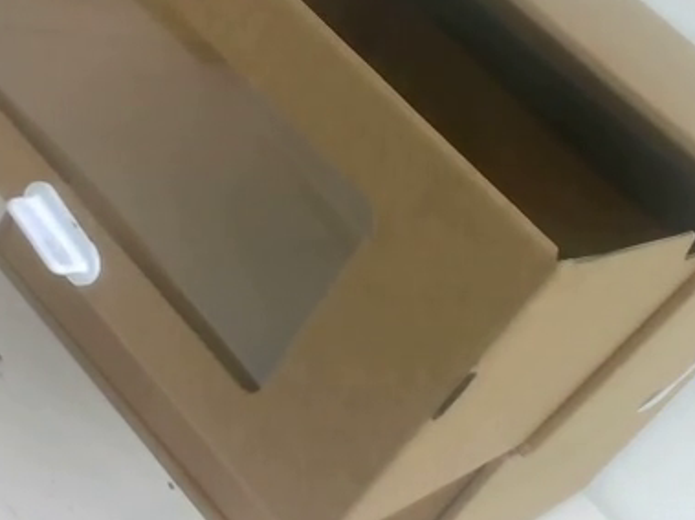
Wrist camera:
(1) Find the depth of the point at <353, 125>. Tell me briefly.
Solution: The depth is 0.298 m.
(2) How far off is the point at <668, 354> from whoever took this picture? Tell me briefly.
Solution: Roughly 0.504 m.
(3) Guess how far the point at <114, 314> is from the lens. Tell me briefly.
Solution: Somewhere near 0.363 m.
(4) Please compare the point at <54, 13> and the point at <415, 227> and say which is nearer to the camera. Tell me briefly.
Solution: The point at <415, 227>, by the look of it.
